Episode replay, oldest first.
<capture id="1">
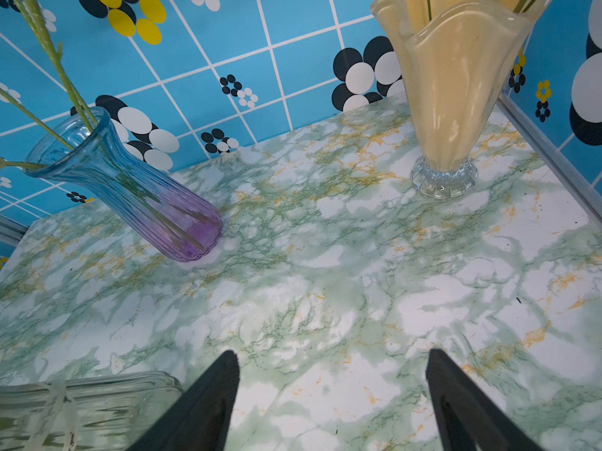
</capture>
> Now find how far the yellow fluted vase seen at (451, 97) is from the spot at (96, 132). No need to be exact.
37 centimetres
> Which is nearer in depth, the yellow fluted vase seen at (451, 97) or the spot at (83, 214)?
The yellow fluted vase seen at (451, 97)
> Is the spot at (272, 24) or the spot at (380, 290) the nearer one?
The spot at (380, 290)
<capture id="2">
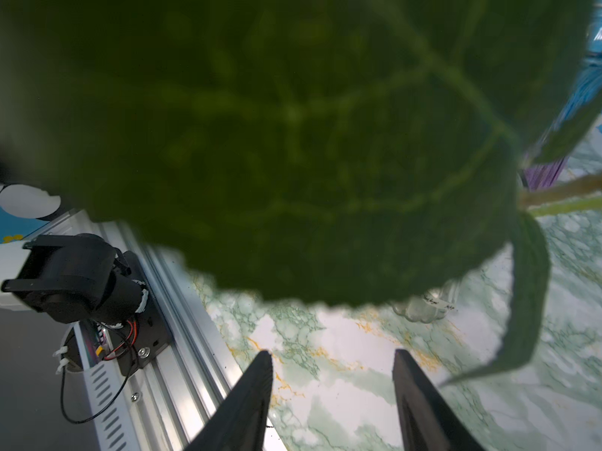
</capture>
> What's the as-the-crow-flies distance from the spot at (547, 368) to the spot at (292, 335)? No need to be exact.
31 centimetres
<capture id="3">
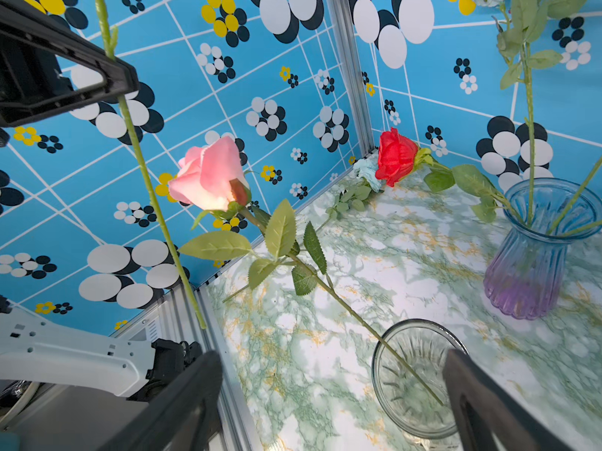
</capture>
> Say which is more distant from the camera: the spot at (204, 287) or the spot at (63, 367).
The spot at (204, 287)
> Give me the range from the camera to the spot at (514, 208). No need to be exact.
31 centimetres
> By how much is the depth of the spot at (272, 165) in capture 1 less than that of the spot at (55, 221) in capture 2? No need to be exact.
8 centimetres
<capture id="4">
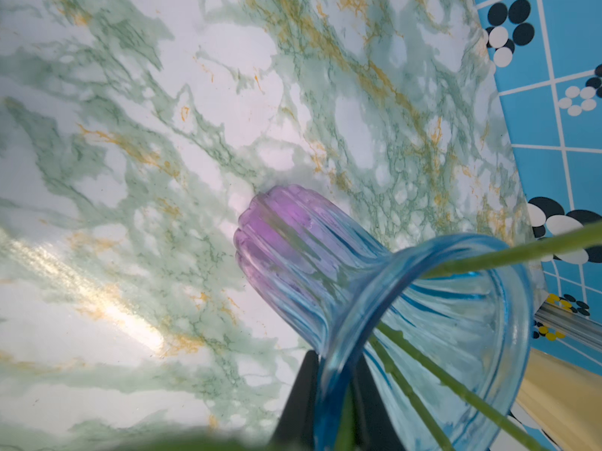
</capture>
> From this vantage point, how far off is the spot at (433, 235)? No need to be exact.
38 centimetres
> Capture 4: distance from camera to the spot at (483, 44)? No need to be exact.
34 centimetres
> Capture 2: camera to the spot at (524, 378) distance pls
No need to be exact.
27 centimetres
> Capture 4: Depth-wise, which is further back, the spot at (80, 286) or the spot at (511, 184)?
The spot at (511, 184)
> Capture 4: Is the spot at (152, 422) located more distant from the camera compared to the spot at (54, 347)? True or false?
True
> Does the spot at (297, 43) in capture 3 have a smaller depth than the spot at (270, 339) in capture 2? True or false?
False
